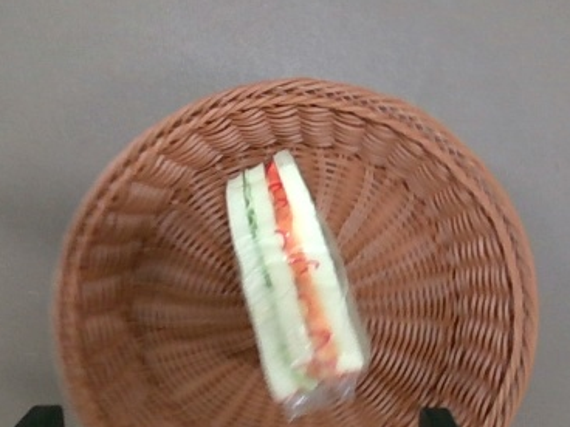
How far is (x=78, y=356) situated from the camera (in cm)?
36.3

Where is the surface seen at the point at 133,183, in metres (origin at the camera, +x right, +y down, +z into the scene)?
(-0.089, -0.018, 0.354)

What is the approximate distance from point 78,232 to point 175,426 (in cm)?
14.6

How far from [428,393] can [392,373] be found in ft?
0.10

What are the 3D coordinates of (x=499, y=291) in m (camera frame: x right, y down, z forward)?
(0.133, 0.049, 0.370)

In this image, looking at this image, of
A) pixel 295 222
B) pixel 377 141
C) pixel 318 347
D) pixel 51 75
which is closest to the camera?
pixel 318 347

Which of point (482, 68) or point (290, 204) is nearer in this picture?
point (290, 204)

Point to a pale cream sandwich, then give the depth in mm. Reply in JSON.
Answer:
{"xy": [290, 282], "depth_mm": 307}

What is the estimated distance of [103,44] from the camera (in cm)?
39.2

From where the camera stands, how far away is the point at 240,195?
0.36 meters

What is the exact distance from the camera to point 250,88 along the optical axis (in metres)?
0.34

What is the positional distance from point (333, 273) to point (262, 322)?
0.04m

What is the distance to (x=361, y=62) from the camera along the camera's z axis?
1.305 feet

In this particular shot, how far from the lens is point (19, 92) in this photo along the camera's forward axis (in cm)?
39.3

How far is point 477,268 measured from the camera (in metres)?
0.38

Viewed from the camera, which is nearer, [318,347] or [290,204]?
[318,347]

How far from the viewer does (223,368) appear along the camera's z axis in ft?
1.32

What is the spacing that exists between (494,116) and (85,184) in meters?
0.28
